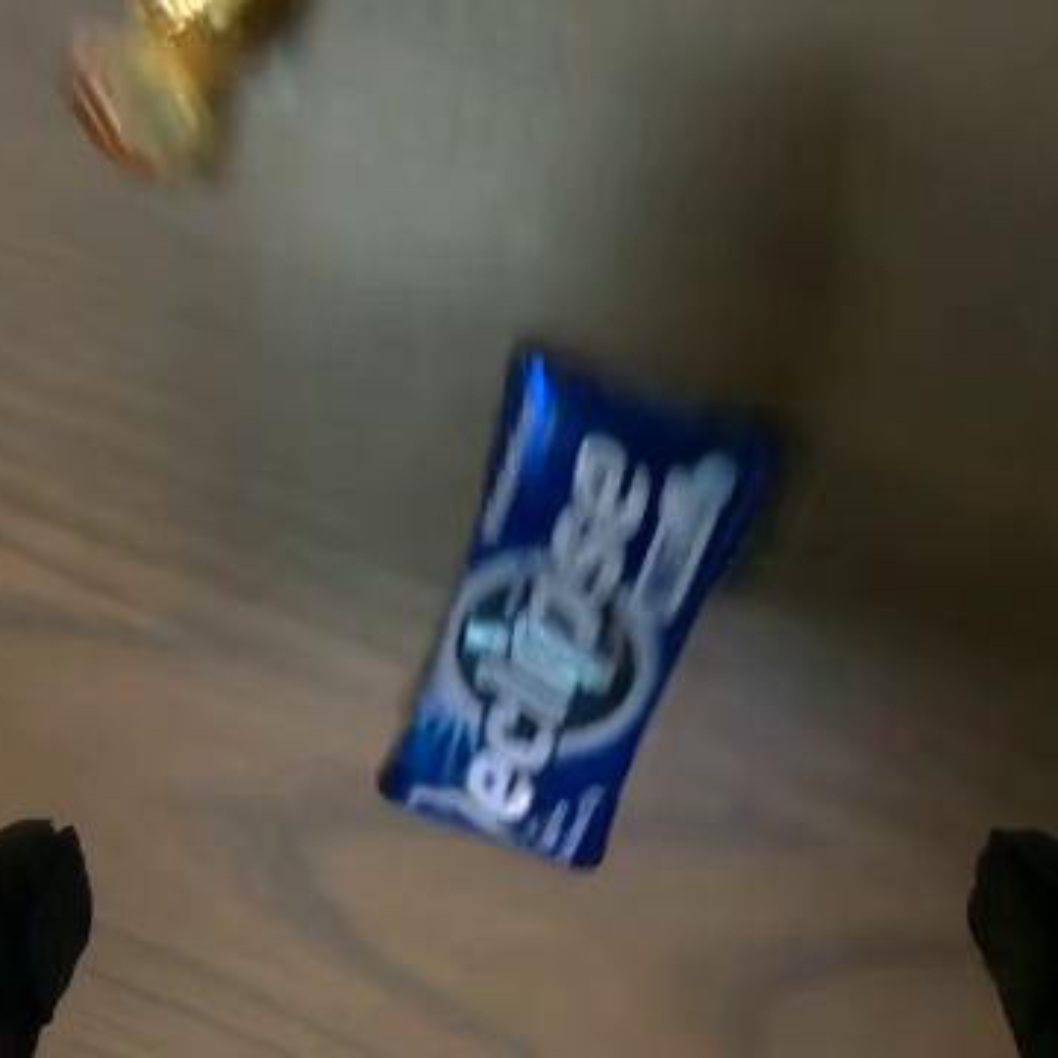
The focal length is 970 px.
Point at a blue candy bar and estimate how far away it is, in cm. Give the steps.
Pixel: (574, 606)
Endpoints: (461, 576), (681, 649)
Apparent size = √((681 - 461)² + (649 - 576)²) = 232 px
Actual size ≈ 3.3 cm
Distance from the camera = focal length × actual size / apparent size = 970 × 3.3 / 232 = 13.8 cm
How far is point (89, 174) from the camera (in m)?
0.15
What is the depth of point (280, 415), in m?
0.16
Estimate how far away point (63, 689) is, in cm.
18.0
